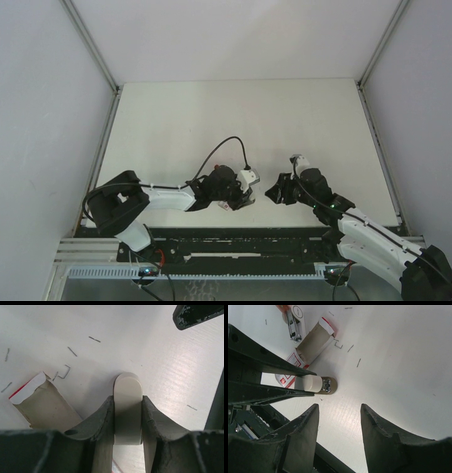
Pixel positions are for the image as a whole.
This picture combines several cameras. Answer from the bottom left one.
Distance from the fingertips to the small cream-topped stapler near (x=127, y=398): 1.6 cm.
